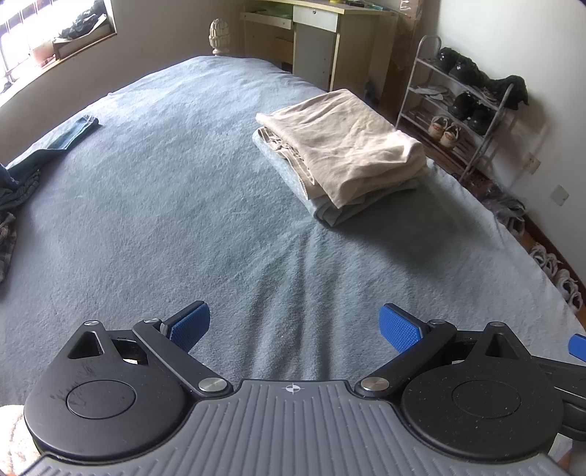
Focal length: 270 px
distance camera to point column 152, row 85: 26.7 inches
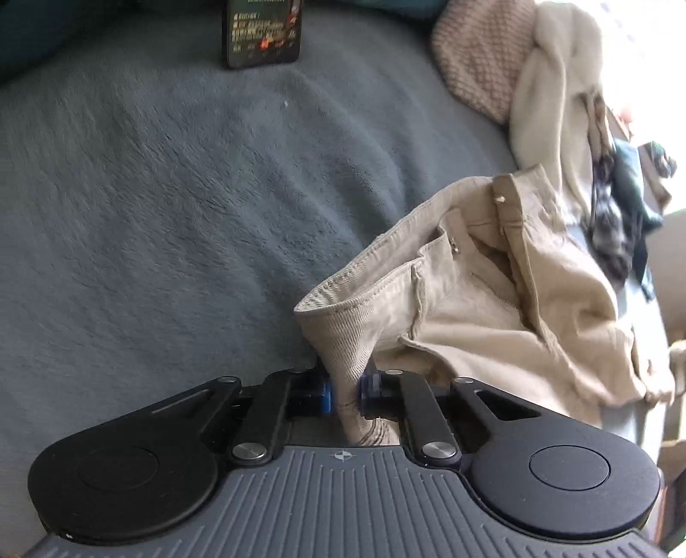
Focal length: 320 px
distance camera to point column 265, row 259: 7.7 inches
